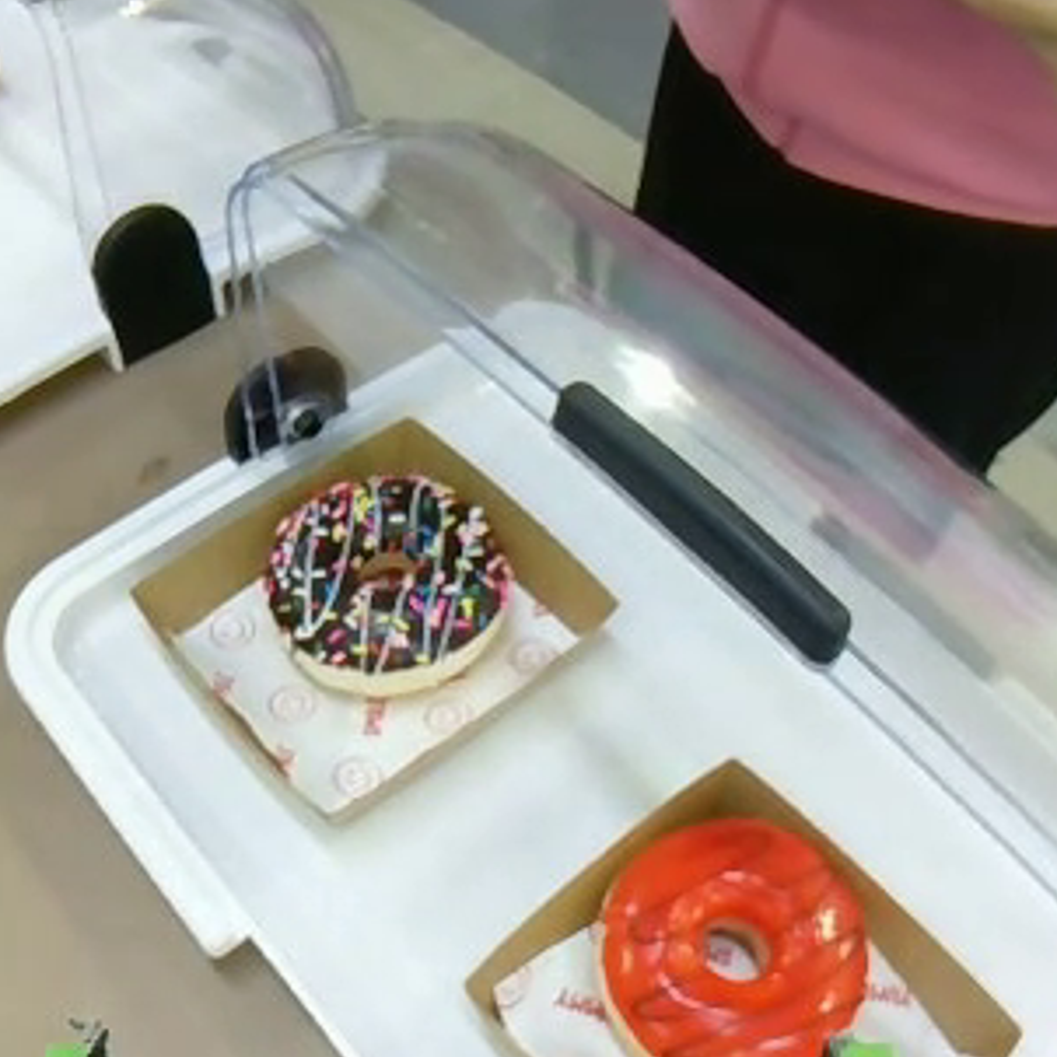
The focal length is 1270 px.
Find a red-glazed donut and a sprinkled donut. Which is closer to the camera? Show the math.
Red-glazed donut: pixel (754, 883), depth: about 40.8 cm
Sprinkled donut: pixel (386, 572), depth: about 47.7 cm
Depths: 40.8 < 47.7
Closer: red-glazed donut
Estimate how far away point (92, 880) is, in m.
0.458
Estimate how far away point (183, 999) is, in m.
0.435
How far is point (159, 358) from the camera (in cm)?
59.1
